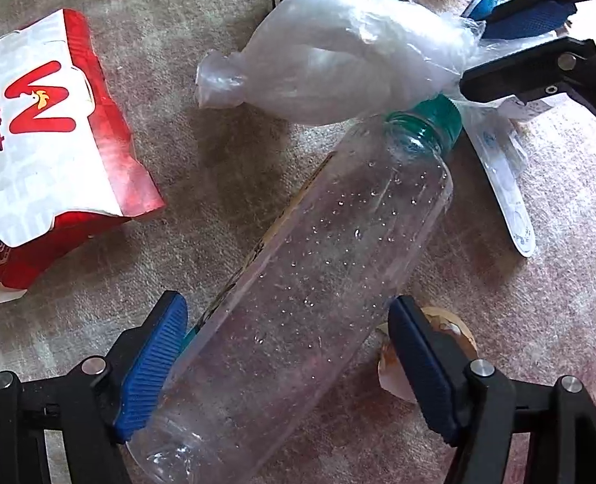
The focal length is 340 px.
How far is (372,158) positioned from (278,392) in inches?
3.53

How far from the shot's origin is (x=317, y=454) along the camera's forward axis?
0.142 m

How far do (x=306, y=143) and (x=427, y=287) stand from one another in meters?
0.090

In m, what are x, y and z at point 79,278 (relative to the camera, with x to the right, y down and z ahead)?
(-0.107, 0.020, 0.144)

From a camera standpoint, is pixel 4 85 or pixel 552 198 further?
pixel 552 198

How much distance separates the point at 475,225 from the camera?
158 mm

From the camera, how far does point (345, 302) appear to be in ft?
0.363

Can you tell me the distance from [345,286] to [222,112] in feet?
0.352

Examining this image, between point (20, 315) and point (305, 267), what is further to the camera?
point (20, 315)

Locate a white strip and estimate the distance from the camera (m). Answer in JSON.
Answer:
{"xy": [505, 193], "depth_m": 0.152}

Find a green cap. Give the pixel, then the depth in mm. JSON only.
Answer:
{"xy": [436, 114], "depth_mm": 132}

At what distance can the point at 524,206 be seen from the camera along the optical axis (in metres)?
0.155

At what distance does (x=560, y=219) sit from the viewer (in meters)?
0.155

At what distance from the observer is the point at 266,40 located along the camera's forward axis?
0.356 feet

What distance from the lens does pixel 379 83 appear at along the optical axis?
0.110 m

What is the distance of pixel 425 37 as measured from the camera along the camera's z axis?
0.321 ft

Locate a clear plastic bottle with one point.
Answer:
(312, 277)

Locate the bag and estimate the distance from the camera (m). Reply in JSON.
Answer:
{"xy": [339, 55], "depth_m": 0.105}

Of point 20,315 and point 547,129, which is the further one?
point 547,129

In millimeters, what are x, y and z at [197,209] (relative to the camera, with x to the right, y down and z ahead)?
(-47, -15, 154)

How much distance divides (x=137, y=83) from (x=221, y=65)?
0.071 metres
